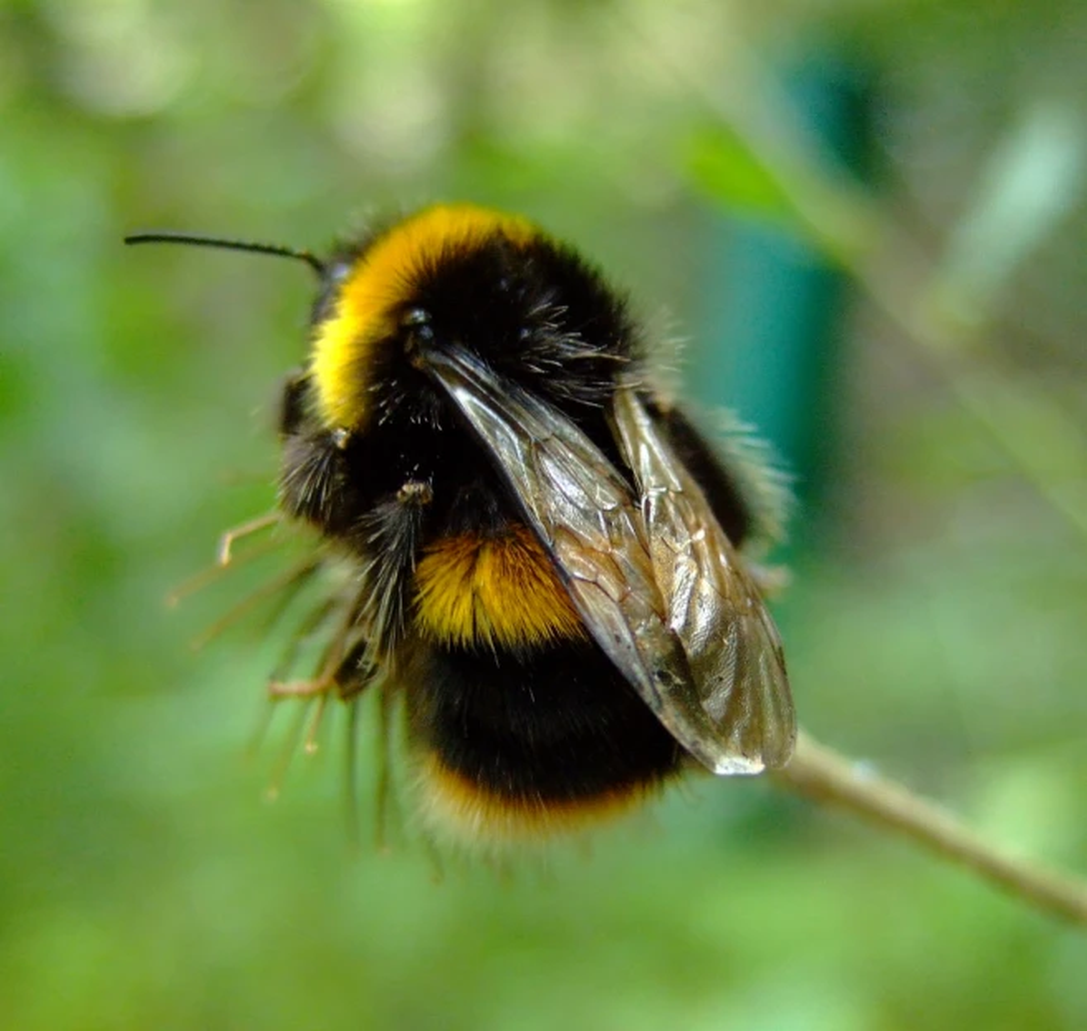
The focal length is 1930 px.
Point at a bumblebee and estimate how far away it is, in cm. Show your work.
Position in the image: (521, 533)
Edges: (378, 230), (646, 796)
Apparent span = sqrt((646 - 378)^2 + (796 - 230)^2) = 626 px
True span: about 1.7 cm
Distance = focal length * true span / apparent span = 1930 * 1.7 / 626 = 5.2 cm
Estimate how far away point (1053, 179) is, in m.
0.079
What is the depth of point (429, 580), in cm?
5.2
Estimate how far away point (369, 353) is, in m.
0.055
